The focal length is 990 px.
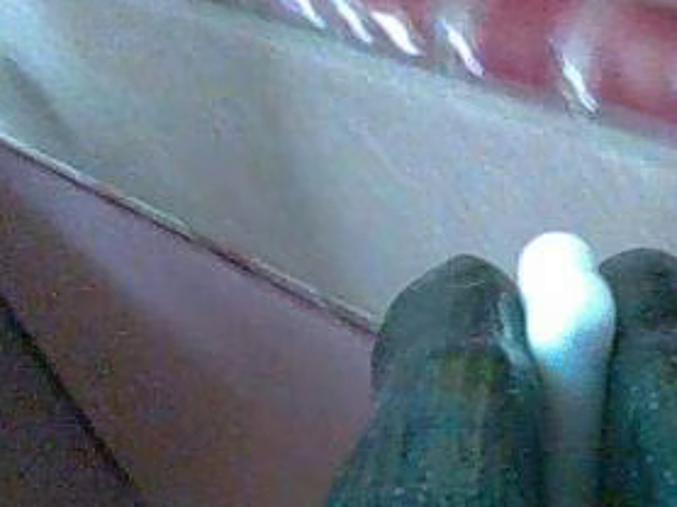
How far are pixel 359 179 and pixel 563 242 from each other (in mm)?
67

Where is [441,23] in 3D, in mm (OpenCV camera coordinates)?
(14, -31, 131)

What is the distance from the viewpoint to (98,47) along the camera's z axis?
0.619ft

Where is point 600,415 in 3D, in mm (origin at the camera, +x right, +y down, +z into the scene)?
(22, 14, 81)

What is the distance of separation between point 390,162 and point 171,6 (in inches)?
1.81

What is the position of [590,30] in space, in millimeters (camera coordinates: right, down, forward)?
(32, -28, 120)

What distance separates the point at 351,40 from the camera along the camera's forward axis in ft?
0.46

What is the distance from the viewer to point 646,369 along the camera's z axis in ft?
0.23

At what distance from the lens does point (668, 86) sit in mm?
111

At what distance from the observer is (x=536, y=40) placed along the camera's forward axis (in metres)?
0.12

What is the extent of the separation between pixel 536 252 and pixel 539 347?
0.048 ft

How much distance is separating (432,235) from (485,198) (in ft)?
0.06

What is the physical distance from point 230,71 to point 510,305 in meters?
0.09

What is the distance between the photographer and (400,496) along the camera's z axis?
62 millimetres

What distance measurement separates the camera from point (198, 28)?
6.22 inches

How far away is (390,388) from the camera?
7.4 cm

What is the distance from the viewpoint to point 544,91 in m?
0.12

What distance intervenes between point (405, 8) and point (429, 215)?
31 mm
